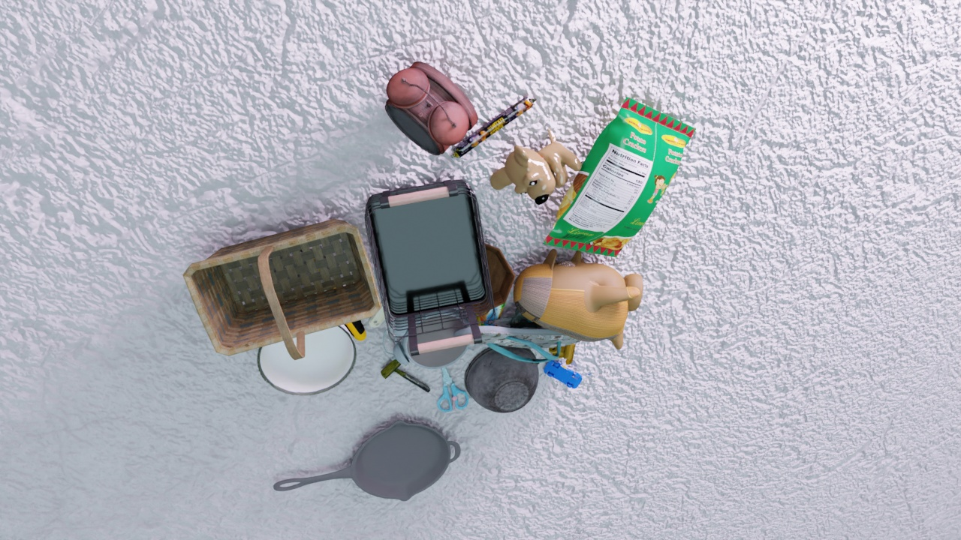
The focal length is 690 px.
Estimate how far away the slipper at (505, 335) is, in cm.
120.6
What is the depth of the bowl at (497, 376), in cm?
128.0
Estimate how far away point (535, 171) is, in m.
1.00
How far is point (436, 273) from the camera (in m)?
0.97
